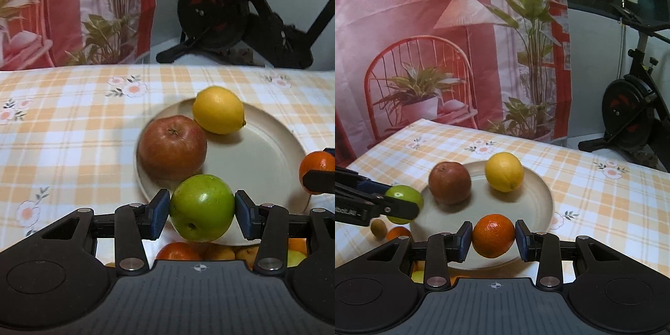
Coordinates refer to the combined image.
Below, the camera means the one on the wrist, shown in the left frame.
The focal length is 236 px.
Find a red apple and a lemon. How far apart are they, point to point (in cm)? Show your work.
Red apple: at (172, 146), depth: about 20.6 cm
Lemon: at (217, 109), depth: about 26.4 cm
Difference in the image plane: about 6.0 cm
Depth difference = 26.4 - 20.6 = 5.8 cm
Straight-line distance = sqrt(difference in the image plane^2 + depth difference^2) = sqrt(6.0^2 + 5.8^2) = 8.3 cm
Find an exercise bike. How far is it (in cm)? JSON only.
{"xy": [237, 11], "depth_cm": 109.6}
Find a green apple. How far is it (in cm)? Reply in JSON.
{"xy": [202, 207], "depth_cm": 13.2}
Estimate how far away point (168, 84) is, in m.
0.362
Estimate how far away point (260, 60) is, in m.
1.401
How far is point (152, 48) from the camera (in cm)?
141.1
